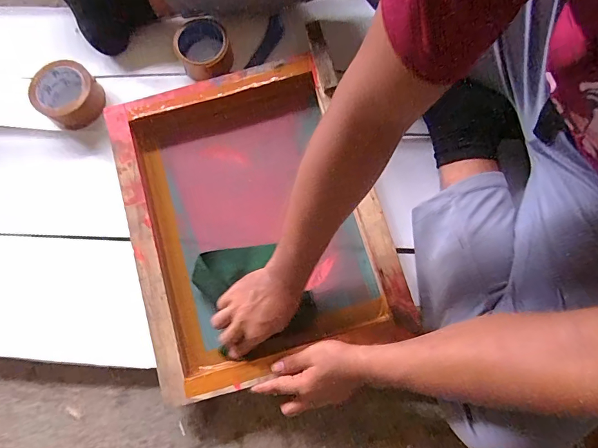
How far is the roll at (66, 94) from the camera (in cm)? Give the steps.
Endpoints: (40, 68), (93, 121)
True size ≈ 12.7 cm
Size in pixels = sqrt((93 - 40)^2 + (121 - 68)^2) = 75 px
Focal length ≈ 390 px
Distance = focal length * true size / size in pixels = 390 * 12.7 / 75 = 66.0 cm
